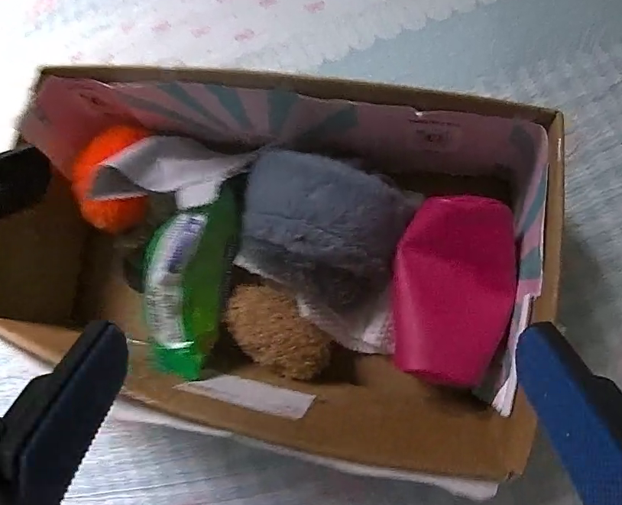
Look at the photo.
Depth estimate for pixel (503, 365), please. 8.3 inches
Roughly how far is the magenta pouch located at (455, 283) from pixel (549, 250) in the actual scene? 2.0 inches
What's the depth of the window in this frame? No window in view
